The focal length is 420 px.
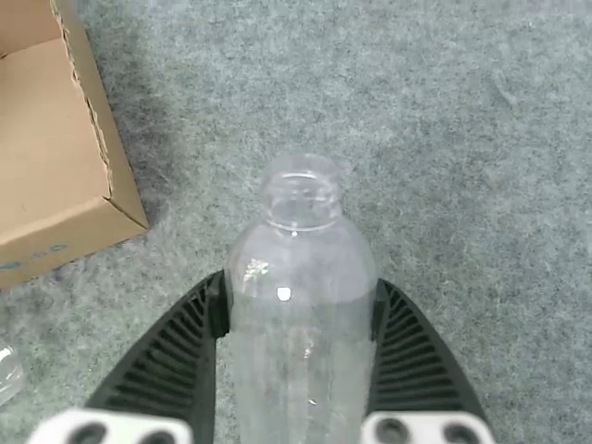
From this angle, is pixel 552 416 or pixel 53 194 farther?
pixel 53 194

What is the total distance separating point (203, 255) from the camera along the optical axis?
23.9 cm

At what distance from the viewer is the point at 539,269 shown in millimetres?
234

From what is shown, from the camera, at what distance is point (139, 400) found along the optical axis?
8.3 centimetres

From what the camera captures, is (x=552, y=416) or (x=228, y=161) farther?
(x=228, y=161)

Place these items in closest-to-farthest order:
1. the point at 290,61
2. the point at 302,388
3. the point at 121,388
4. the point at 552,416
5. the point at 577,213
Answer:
the point at 121,388 → the point at 302,388 → the point at 552,416 → the point at 577,213 → the point at 290,61

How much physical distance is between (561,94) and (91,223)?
288 mm

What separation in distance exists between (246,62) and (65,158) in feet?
0.426

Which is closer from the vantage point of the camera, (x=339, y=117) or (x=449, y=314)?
(x=449, y=314)

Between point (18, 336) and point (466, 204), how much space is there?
0.856 feet

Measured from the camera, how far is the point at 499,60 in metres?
0.277

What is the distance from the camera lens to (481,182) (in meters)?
0.250

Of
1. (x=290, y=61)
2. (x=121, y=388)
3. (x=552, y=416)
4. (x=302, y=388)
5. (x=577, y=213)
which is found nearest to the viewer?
(x=121, y=388)

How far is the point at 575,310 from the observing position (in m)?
0.227

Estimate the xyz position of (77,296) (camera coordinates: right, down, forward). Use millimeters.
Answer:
(-127, 41, 232)

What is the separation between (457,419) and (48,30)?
0.316 metres

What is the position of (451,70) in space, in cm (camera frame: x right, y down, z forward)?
(9.6, -10.0, 27.5)

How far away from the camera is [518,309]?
0.746 ft

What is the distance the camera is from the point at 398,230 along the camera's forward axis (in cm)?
24.2

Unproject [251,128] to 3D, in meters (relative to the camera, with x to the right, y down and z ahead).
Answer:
(-0.035, -0.060, 0.264)

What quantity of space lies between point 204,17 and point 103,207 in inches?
6.67

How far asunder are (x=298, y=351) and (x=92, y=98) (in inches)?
7.01

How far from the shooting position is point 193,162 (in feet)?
0.843
